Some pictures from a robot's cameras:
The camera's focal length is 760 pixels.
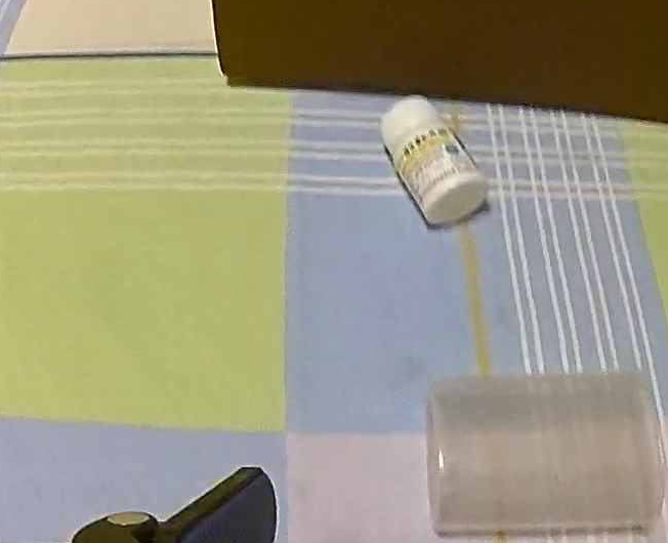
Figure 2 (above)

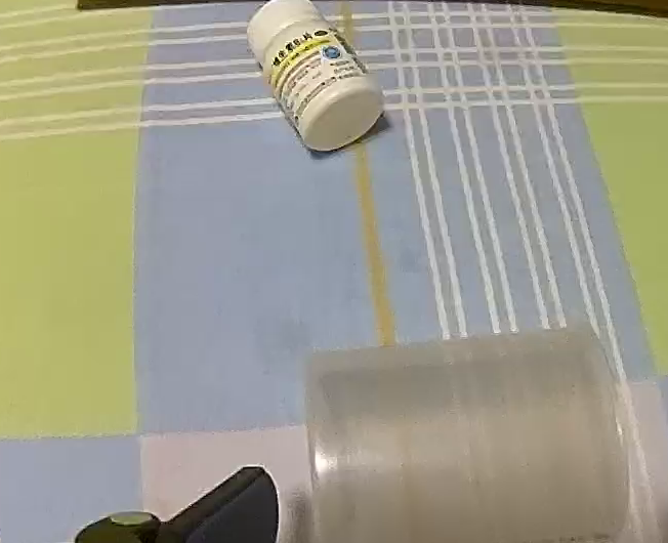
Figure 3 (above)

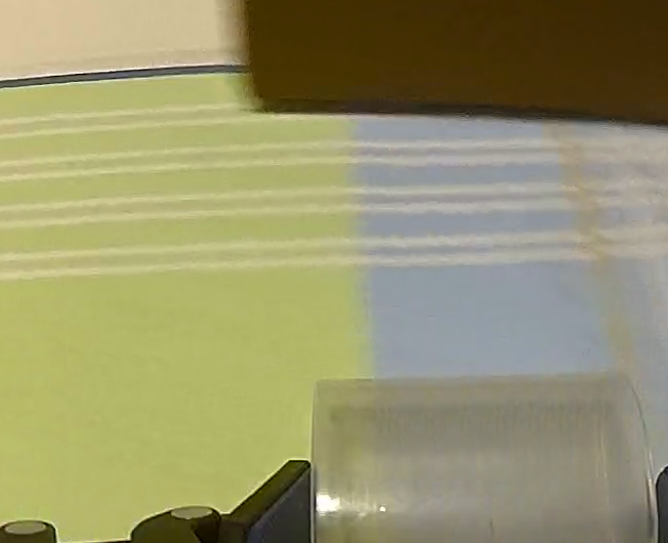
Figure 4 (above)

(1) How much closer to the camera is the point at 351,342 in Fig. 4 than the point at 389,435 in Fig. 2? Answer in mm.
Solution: 57 millimeters
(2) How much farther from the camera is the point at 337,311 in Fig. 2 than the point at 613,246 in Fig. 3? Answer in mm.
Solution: 57 millimeters
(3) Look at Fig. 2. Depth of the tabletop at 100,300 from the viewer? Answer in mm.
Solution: 283 millimeters
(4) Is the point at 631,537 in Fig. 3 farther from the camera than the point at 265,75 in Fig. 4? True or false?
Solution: False
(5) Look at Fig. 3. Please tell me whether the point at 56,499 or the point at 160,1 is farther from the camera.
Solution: The point at 160,1
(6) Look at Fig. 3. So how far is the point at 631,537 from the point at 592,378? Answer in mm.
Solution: 46 millimeters
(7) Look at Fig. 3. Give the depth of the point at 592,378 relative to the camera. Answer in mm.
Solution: 203 millimeters
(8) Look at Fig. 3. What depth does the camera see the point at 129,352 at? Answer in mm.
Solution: 210 millimeters
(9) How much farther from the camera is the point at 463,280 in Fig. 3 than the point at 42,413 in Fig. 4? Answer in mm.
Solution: 29 millimeters
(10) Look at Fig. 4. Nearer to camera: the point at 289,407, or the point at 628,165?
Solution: The point at 289,407
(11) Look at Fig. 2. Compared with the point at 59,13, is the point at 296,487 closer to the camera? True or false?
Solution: True
